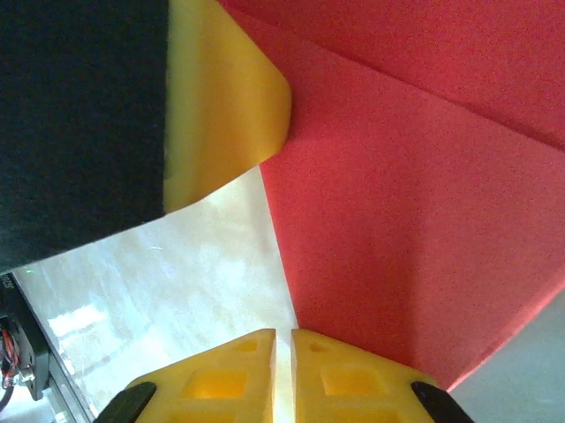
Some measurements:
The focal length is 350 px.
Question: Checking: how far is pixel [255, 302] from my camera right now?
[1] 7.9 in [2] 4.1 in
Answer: 2

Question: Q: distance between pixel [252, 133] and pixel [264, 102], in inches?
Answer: 0.3 in.

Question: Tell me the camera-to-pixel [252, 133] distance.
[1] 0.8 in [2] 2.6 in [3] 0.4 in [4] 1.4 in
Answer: 2

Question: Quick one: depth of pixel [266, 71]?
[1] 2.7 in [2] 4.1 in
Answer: 1

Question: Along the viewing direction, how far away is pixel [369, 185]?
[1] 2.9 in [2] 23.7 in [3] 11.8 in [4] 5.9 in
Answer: 1

